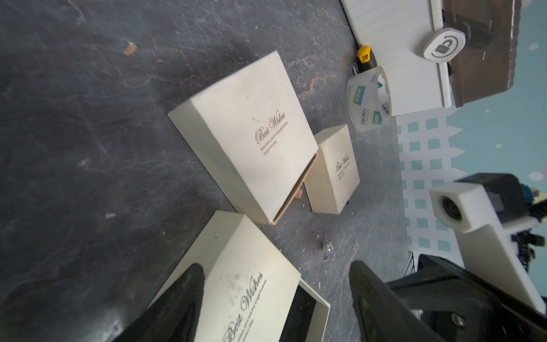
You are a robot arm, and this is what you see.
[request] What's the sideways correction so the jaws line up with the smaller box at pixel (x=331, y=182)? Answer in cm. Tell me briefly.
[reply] Just about 6.0 centimeters right.
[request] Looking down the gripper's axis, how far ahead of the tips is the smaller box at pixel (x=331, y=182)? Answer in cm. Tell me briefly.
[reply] About 11.4 centimeters along the axis.
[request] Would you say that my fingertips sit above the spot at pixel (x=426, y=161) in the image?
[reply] No.
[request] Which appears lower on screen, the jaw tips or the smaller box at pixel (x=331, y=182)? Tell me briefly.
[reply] In the image, the jaw tips appear lower than the smaller box at pixel (x=331, y=182).
